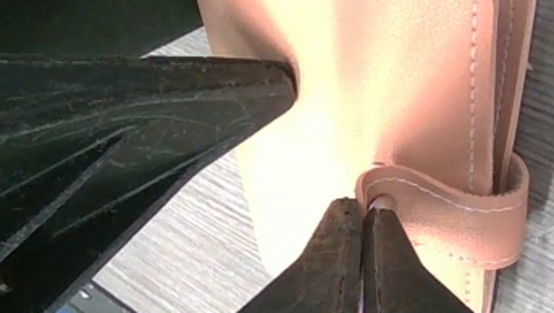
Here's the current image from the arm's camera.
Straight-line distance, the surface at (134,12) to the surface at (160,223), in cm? Straight line: 13.8 cm.
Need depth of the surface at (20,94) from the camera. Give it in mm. Approximately 119 mm.
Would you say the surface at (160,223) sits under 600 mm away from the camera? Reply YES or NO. YES
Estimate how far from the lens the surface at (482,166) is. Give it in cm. Roughly 13.6 cm from the viewpoint.
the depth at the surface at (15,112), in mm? It's roughly 117 mm from the lens.
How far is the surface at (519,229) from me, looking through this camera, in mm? Maybe 144 mm.
